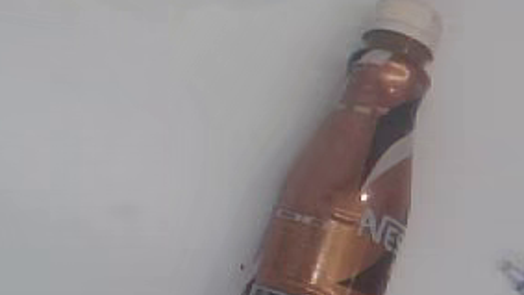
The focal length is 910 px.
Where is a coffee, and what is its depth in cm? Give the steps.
Position in the image: (336, 229)
Endpoints: (292, 163), (409, 203)
Span in pixels = √((409 − 292)² + (203 − 163)²) = 124 px
Actual span ≈ 5.2 cm
Distance from the camera = focal length × actual span ÷ span in pixels = 910 × 5.2 ÷ 124 = 38.2 cm
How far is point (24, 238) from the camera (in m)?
0.403
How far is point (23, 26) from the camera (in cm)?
41.0
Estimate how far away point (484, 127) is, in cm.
43.5
